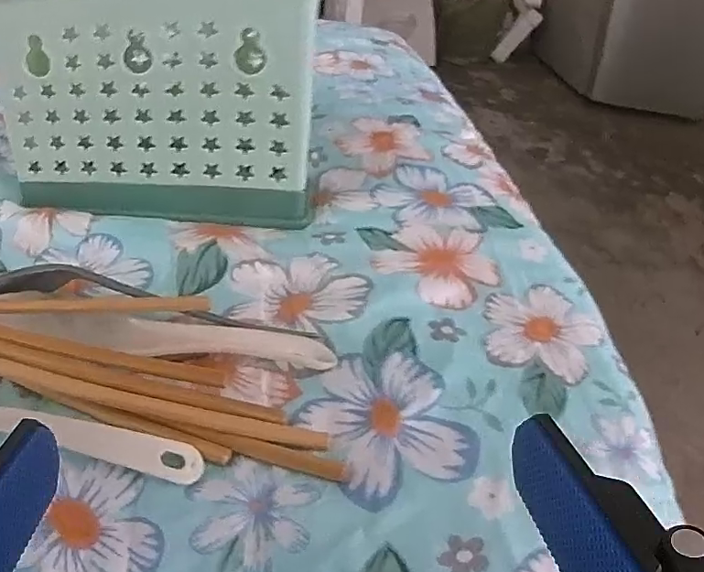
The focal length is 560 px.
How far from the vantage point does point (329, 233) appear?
12.14 inches

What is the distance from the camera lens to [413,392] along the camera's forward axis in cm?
23.1

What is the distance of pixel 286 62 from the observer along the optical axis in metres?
0.260

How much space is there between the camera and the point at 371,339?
0.252 m

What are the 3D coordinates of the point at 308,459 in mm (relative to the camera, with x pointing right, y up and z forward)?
(-15, -64, 202)

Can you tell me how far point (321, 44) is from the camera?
50.4cm

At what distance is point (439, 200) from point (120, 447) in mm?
232

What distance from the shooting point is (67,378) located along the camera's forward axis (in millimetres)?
198

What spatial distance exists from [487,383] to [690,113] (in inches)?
87.14

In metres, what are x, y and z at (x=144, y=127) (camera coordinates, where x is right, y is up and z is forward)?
(-0.110, 0.085, 0.278)

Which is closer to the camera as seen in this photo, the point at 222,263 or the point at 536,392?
the point at 536,392

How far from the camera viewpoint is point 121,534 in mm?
171

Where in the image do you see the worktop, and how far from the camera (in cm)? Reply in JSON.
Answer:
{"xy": [458, 550], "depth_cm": 18.1}

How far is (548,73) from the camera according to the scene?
6.763ft

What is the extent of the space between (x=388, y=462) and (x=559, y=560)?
12.0 cm

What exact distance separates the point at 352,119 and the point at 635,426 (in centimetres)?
28.1

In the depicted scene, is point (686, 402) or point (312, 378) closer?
point (312, 378)

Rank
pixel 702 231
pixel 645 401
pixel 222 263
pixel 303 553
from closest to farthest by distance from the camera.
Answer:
1. pixel 303 553
2. pixel 222 263
3. pixel 645 401
4. pixel 702 231

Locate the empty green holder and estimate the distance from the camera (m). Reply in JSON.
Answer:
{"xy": [156, 111], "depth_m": 0.273}
